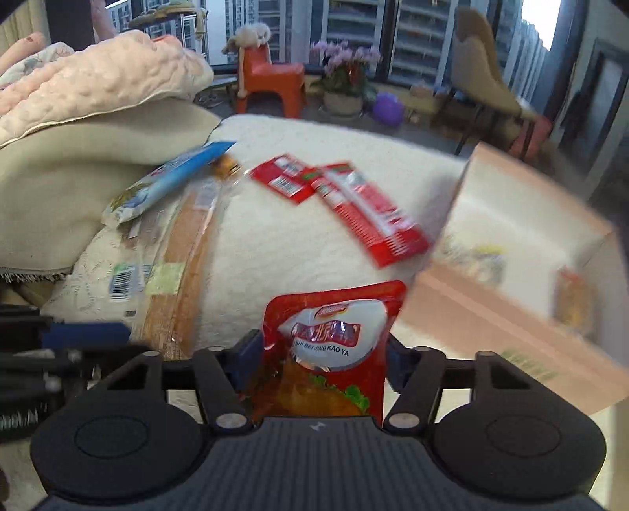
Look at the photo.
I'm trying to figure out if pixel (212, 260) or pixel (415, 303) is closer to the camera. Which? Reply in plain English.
Pixel (415, 303), it seems.
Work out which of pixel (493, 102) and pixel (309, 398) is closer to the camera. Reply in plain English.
I'd say pixel (309, 398).
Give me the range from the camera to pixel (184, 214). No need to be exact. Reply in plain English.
Looks like 0.21 m.
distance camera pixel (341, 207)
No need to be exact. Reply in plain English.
It's roughly 0.25 m from the lens.
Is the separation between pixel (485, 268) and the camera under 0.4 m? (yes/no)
Yes.
